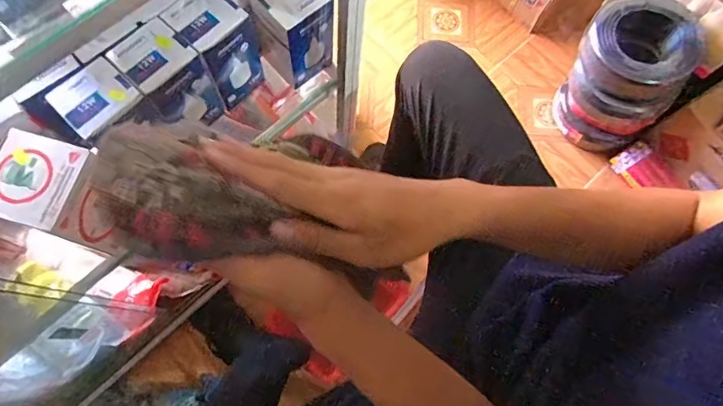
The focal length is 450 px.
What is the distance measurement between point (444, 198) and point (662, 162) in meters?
1.099

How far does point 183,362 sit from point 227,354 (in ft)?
0.301

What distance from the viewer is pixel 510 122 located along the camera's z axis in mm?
646

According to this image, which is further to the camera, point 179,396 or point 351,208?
point 179,396

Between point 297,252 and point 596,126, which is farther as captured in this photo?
point 596,126

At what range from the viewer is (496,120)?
644 millimetres

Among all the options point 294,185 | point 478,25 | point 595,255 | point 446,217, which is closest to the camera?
point 294,185

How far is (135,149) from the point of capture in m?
0.255

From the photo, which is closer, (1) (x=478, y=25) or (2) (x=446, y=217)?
(2) (x=446, y=217)

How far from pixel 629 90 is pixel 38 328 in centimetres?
113.7

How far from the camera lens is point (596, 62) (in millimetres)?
981

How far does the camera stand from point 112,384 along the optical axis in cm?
90.4

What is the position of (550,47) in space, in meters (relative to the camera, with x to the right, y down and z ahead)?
(0.546, -0.453, 1.326)

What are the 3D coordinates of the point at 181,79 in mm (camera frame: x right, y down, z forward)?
(-231, -160, 571)

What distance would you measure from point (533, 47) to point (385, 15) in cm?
44.9

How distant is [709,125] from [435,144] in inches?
29.99

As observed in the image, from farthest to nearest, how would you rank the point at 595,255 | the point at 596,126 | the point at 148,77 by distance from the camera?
1. the point at 596,126
2. the point at 148,77
3. the point at 595,255

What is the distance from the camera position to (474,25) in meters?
1.337

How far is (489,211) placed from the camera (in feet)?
1.164

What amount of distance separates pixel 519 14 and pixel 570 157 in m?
0.449

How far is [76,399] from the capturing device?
0.886 metres

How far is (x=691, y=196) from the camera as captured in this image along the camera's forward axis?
0.387 meters

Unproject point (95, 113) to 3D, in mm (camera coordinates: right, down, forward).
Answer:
(-319, -108, 530)
